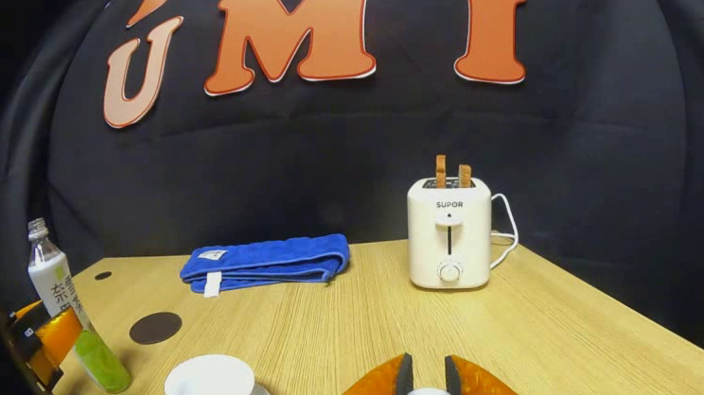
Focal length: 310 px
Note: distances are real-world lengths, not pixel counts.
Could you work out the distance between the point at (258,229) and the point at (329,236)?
179 millimeters
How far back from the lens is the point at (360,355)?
291 millimeters
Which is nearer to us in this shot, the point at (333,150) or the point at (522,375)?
The point at (522,375)
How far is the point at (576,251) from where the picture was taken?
604 millimeters
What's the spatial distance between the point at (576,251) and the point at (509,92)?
489 millimeters
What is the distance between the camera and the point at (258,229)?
716 millimeters
